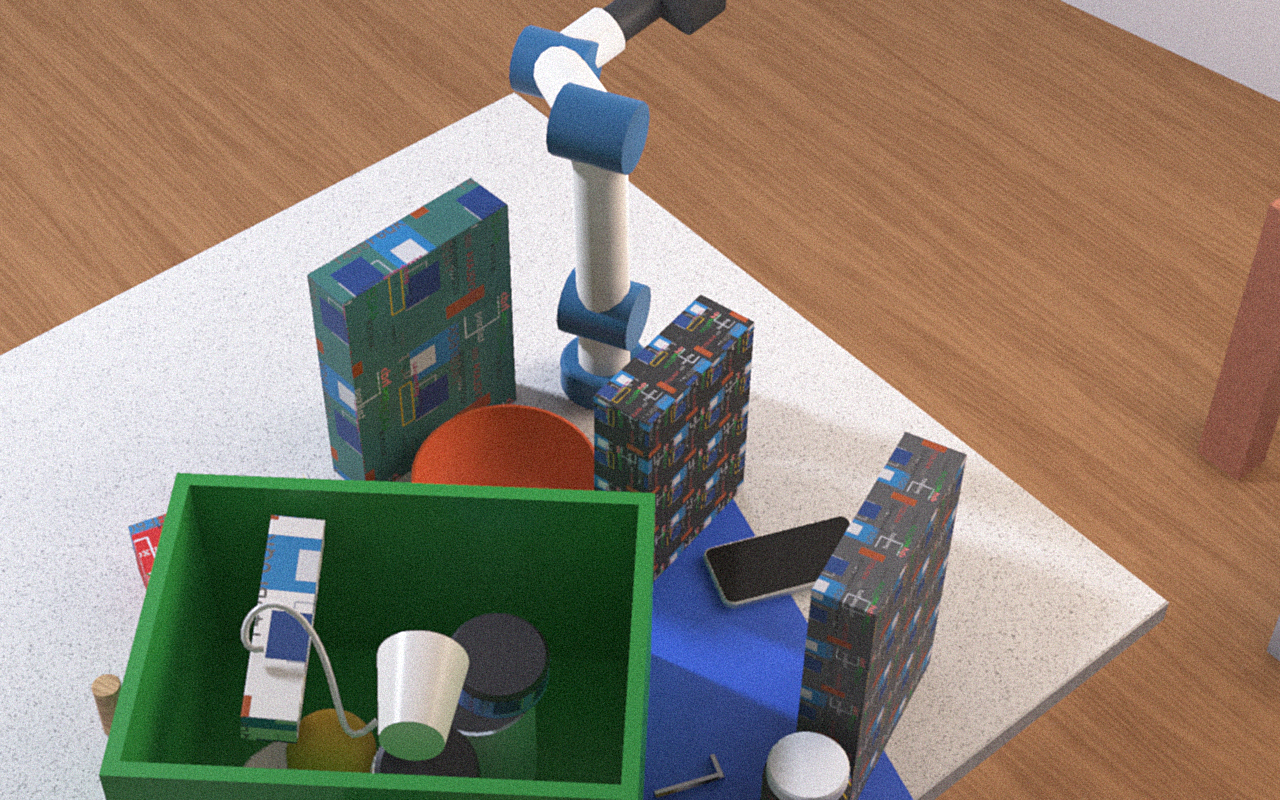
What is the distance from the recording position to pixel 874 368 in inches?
135.34

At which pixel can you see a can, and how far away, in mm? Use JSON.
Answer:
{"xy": [502, 665], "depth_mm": 1784}

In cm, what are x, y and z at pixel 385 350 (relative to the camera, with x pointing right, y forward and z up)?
(-23.1, 199.3, 4.5)

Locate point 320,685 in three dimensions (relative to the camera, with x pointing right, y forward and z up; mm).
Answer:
(-284, 1949, -254)

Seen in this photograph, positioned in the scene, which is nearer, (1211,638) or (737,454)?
(737,454)

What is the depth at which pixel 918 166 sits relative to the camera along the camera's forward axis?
377.3 cm

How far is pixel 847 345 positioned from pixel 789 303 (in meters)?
0.129

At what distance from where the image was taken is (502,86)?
153.98 inches

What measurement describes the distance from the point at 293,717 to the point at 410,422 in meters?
0.440

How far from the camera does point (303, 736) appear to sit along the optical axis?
1737 mm

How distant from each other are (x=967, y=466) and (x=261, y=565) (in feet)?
2.286

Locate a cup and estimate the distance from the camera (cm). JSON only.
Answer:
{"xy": [418, 692], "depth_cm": 169.0}

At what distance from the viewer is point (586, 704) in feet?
6.357

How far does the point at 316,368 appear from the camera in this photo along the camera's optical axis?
7.295 ft

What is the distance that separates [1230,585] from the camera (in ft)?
10.322

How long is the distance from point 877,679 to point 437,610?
40.8 centimetres

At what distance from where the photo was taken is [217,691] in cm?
194.3

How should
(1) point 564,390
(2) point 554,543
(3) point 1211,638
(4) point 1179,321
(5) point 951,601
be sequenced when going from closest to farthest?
(2) point 554,543, (5) point 951,601, (1) point 564,390, (3) point 1211,638, (4) point 1179,321

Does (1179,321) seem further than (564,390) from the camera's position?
Yes
